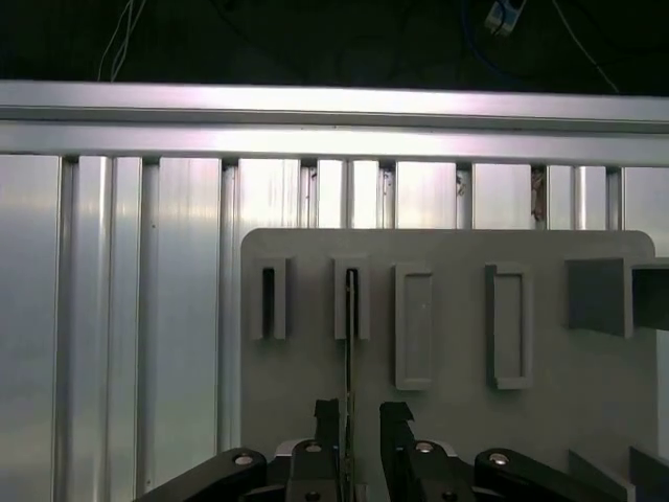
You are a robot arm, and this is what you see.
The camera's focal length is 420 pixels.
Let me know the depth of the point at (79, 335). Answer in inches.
The depth is 8.1 inches.
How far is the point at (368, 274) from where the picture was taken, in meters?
The camera is 0.187 meters from the point at (368, 274).
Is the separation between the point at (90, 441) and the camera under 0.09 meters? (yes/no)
No
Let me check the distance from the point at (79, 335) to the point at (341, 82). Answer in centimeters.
Straight line: 98.3 centimeters.
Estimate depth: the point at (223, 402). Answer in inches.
The point at (223, 402) sits about 8.1 inches away.
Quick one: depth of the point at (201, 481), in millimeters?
Somewhere near 98 millimeters.
